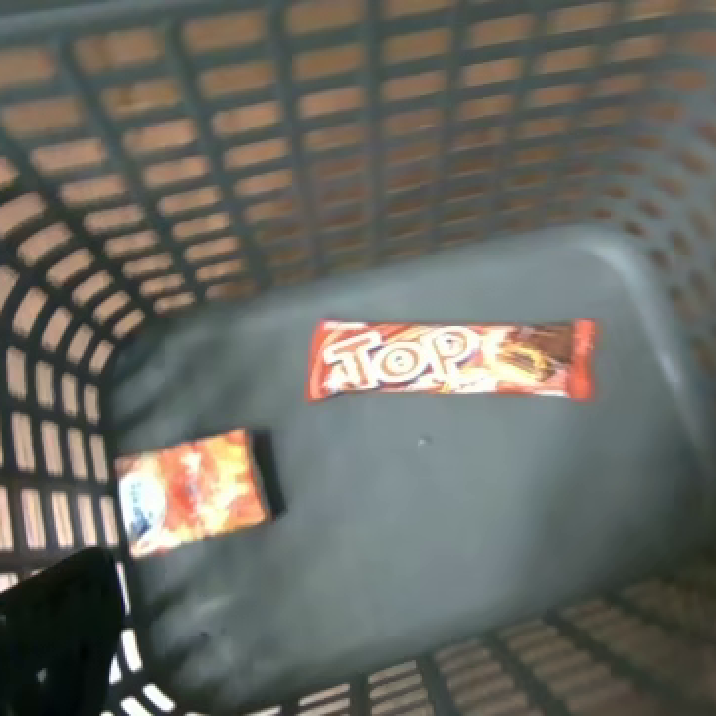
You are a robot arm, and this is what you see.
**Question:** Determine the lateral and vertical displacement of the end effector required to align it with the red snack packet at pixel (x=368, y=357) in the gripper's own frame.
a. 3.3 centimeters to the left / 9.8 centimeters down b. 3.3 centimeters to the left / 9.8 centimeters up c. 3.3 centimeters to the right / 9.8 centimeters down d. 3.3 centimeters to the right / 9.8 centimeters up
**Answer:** a

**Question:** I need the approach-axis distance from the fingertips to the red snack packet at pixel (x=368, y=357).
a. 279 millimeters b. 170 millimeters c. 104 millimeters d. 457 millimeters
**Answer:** a

